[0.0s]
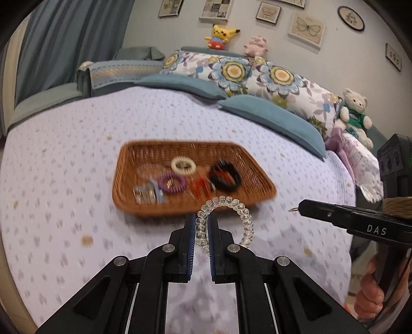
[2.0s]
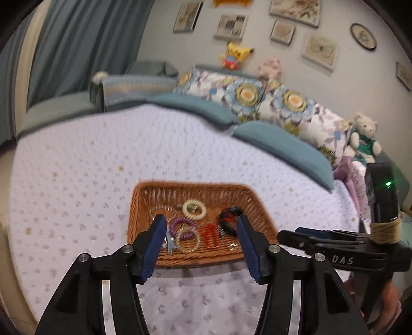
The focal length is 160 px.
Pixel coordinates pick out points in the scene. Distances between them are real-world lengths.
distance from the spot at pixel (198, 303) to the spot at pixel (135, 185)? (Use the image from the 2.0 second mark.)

Around 0.321 m.

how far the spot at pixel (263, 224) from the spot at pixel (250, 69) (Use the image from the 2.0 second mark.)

Best guess: 1.309 m.

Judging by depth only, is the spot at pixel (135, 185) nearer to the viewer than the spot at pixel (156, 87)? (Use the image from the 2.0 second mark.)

Yes.

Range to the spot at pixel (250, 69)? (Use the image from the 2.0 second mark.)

Somewhere near 1.098 m.

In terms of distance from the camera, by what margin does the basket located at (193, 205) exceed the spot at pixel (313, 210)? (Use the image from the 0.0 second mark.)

By about 0.081 m.

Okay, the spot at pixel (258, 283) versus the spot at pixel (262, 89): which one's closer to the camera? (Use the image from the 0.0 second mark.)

It looks like the spot at pixel (258, 283) is nearer.

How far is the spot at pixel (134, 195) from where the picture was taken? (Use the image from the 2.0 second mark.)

Approximately 0.294 m.

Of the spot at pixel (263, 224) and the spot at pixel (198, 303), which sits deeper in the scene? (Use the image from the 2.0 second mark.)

The more distant is the spot at pixel (263, 224).

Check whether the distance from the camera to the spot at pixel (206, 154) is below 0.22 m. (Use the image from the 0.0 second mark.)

No.

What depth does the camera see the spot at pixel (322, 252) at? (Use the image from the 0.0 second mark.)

Approximately 0.238 m.

